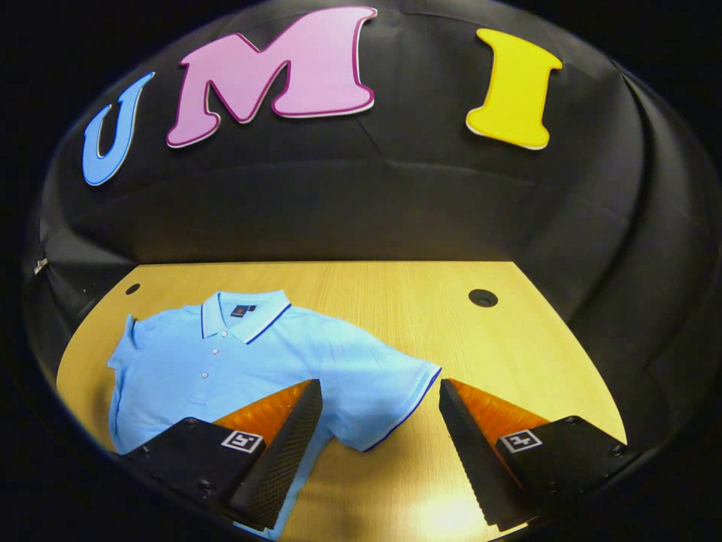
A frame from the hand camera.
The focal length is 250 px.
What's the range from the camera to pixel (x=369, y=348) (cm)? 30.3cm
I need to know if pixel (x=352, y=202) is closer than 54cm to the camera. yes
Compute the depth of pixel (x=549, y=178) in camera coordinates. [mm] 324mm
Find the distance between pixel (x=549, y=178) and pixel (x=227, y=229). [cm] 65.9cm
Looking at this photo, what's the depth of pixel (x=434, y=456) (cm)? 16.5cm
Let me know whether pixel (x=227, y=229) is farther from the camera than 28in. no
